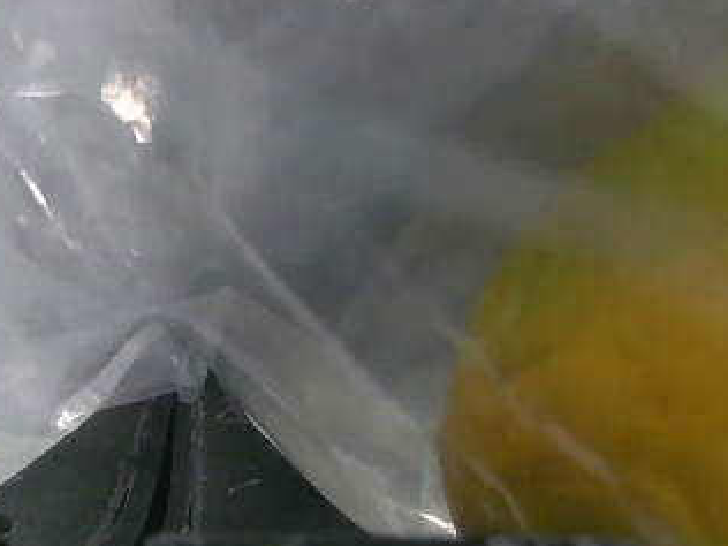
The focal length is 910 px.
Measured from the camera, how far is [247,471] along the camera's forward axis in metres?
0.090

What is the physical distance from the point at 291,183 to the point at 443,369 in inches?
1.63

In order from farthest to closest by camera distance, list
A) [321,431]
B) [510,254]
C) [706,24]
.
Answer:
[321,431] → [510,254] → [706,24]

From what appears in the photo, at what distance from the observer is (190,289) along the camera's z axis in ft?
0.467

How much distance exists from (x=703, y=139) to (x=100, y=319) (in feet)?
0.306

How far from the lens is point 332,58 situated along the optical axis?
0.119 meters

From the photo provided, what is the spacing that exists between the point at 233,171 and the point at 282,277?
0.020m

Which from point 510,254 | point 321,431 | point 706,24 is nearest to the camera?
point 706,24

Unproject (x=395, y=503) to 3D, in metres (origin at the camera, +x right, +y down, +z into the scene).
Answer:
(0.005, 0.043, 0.171)

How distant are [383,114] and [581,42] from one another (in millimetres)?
26

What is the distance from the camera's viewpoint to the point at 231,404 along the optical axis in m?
0.112

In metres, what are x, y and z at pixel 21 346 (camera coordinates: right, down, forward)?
(-0.060, 0.013, 0.151)

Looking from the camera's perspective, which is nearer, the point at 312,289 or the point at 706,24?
the point at 706,24

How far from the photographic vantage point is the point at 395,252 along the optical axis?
0.449 feet

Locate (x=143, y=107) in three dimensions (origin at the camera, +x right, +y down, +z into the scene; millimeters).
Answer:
(-31, -23, 124)

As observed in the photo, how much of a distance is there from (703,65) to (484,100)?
1.04 inches

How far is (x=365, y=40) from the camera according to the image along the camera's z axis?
0.117m

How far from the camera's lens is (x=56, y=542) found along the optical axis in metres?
0.068

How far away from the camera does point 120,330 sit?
0.485 ft

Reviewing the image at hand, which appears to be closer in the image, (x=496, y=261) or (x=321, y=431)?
(x=496, y=261)

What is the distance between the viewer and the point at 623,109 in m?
0.123

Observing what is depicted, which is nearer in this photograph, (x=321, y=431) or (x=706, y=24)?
(x=706, y=24)

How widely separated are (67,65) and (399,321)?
0.208 feet
